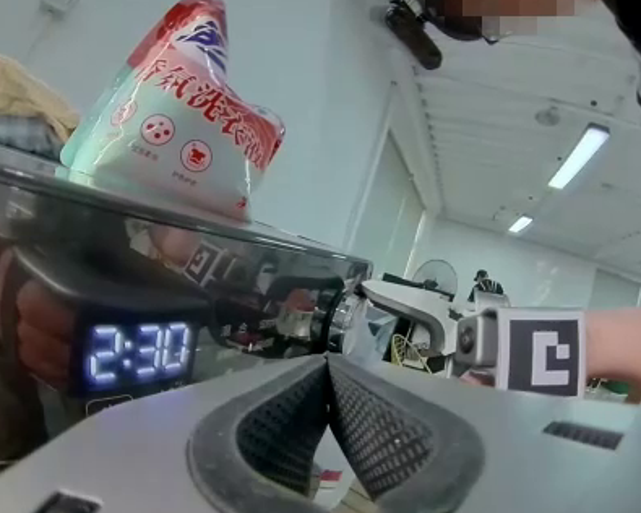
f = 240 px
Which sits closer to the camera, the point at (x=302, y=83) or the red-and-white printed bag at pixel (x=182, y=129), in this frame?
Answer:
the red-and-white printed bag at pixel (x=182, y=129)
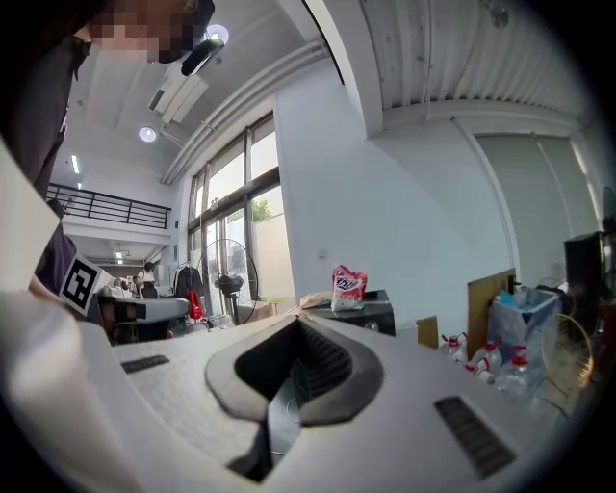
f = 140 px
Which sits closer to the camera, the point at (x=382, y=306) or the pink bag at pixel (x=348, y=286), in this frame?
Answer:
the point at (x=382, y=306)
